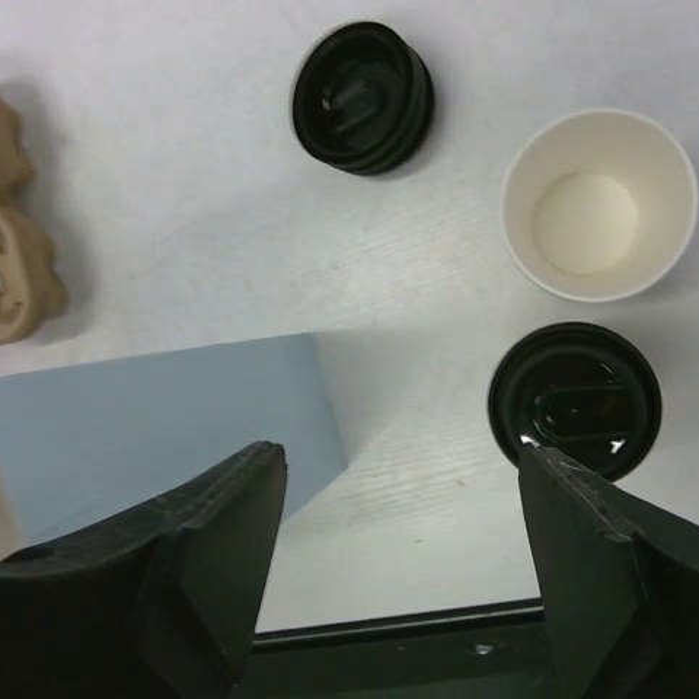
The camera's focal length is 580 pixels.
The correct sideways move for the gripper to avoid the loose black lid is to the right.
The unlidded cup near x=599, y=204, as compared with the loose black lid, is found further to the right in the image.
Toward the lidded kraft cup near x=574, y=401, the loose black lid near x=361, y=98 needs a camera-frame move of 11.3 cm right, 18.8 cm down and 8.0 cm back.
